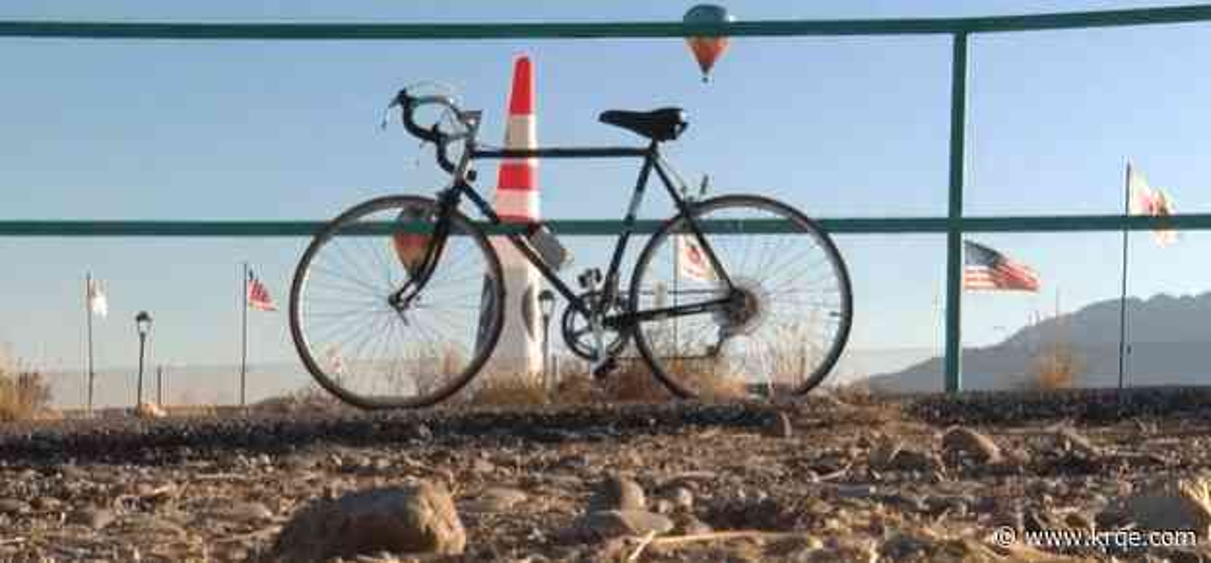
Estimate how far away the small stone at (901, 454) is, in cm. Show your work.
Endpoints: (869, 458), (941, 460)
True size ≈ 16.4 cm
Size in the image = √((941 - 869)² + (460 - 458)²) = 72 px
Focal length ≈ 1640 px
Distance from the camera = focal length × true size / size in the image = 1640 × 16.4 / 72 = 373.6 cm
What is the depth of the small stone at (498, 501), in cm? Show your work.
Endpoints: (461, 503), (527, 495)
True size ≈ 13.0 cm
Size in the image = √((527 - 461)² + (503 - 495)²) = 66 px
Distance from the camera = focal length × true size / size in the image = 1640 × 13.0 / 66 = 323.0 cm
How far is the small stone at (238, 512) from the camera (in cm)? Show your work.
Endpoints: (213, 508), (271, 517)
True size ≈ 11.4 cm
Size in the image = √((271 - 213)² + (517 - 508)²) = 59 px
Distance from the camera = focal length × true size / size in the image = 1640 × 11.4 / 59 = 316.9 cm
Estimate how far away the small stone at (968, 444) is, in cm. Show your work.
Endpoints: (942, 435), (1003, 455)
True size ≈ 15.6 cm
Size in the image = √((1003 - 942)² + (455 - 435)²) = 64 px
Distance from the camera = focal length × true size / size in the image = 1640 × 15.6 / 64 = 399.8 cm
